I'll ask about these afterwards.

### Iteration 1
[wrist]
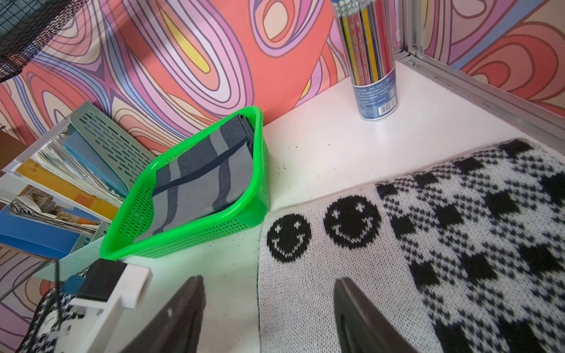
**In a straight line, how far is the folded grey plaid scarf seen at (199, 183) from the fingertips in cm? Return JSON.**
{"answer_cm": 38.5}

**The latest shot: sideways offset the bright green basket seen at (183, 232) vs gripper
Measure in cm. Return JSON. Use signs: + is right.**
{"right_cm": -13.6}

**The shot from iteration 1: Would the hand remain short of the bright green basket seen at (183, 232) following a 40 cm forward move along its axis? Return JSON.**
{"answer": false}


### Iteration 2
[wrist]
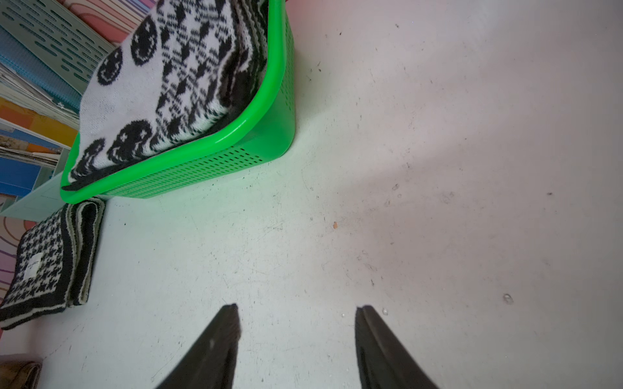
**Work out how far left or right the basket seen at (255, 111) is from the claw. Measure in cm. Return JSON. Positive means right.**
{"right_cm": -3.7}

